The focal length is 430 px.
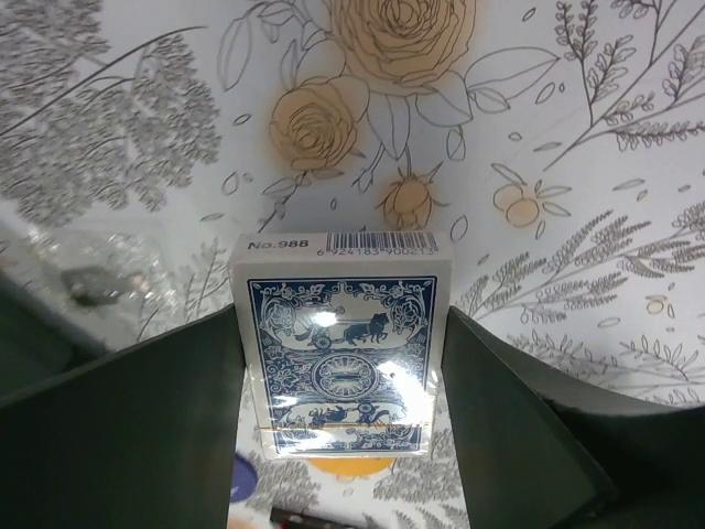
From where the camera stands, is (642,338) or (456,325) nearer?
(456,325)

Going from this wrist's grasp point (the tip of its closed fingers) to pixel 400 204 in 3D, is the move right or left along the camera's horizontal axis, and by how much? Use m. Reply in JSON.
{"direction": "right", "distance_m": 0.019}

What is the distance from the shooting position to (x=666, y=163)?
133mm

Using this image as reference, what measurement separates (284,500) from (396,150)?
0.204 meters

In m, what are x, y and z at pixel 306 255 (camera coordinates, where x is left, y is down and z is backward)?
(0.013, -0.003, -0.123)

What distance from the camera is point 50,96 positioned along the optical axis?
0.437 ft

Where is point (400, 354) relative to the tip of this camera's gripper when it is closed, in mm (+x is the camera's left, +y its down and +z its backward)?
(-18, 10, 13)

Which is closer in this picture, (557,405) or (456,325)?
(557,405)

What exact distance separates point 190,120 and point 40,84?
0.046 meters

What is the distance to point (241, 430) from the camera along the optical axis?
21.1cm

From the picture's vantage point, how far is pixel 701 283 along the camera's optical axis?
15.4 cm

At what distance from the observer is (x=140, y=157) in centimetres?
14.2

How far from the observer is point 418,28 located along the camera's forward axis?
0.118 m

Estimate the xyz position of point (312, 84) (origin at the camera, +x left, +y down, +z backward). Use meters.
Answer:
(0.011, -0.054, -0.127)

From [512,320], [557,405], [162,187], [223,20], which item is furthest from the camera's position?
[512,320]

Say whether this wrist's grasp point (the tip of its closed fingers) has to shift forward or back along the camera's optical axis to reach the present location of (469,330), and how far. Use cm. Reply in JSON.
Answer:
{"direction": "back", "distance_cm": 3.6}

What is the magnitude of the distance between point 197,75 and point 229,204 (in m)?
0.041

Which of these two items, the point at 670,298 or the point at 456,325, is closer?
the point at 456,325

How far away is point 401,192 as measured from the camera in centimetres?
14.3

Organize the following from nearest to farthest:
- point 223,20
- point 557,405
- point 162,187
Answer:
point 557,405 < point 223,20 < point 162,187

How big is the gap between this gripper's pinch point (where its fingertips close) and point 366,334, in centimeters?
1.8

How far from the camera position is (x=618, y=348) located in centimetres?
17.2

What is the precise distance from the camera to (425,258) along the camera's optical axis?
0.121 meters

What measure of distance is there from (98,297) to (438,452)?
169 mm

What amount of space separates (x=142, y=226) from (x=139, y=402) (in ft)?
0.334

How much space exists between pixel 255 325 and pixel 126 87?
0.271 ft

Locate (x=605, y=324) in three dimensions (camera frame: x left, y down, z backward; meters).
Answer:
(-0.099, 0.023, -0.166)
